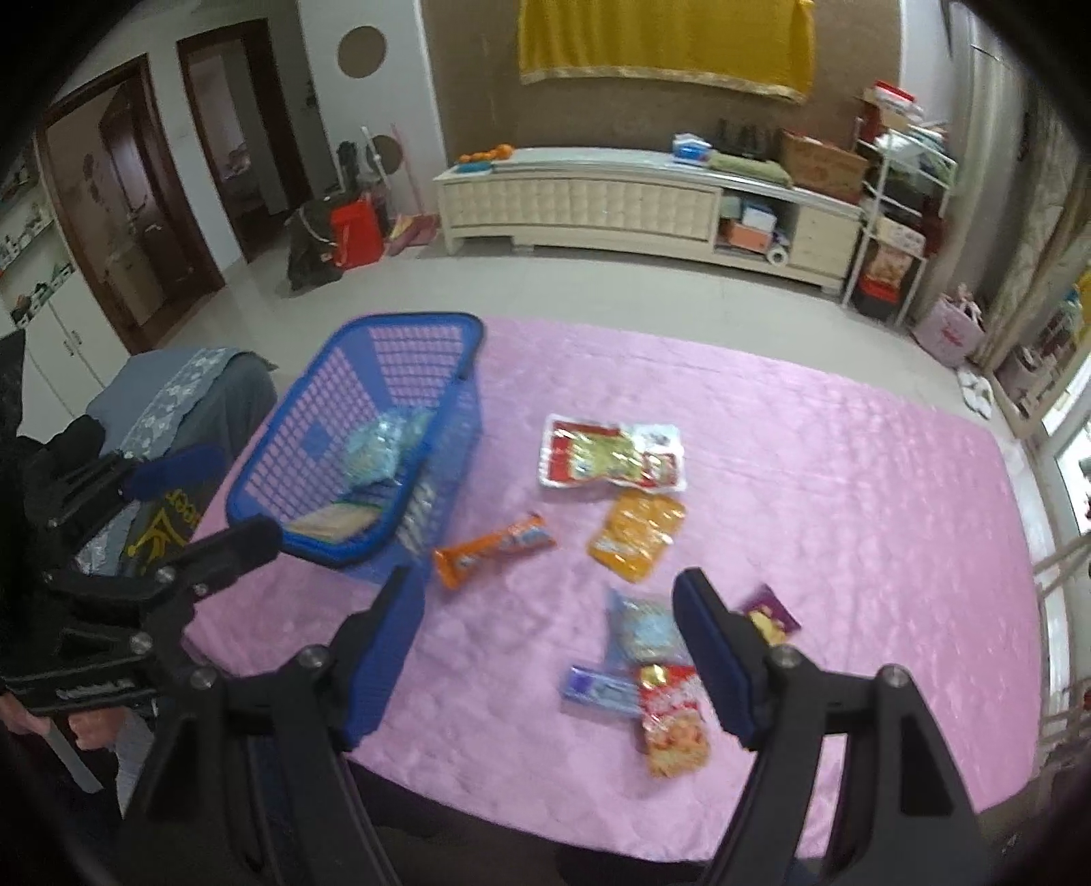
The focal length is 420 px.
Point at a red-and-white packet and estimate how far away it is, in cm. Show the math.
Location: (613, 454)
Opposite edges: (539, 451), (683, 458)
Span in the image = √((683 − 539)² + (458 − 451)²) = 144 px
Real span ≈ 14.6 cm
Depth = focal length × real span ÷ span in the image = 420 × 14.6 ÷ 144 = 42.6 cm
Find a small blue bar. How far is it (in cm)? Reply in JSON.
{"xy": [599, 689], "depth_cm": 27.8}
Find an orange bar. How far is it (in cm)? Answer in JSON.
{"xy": [495, 549], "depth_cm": 34.7}
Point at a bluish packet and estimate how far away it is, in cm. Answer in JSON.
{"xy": [640, 631], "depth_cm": 30.2}
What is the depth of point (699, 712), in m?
0.265
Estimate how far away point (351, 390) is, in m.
0.419
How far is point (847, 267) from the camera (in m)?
1.178
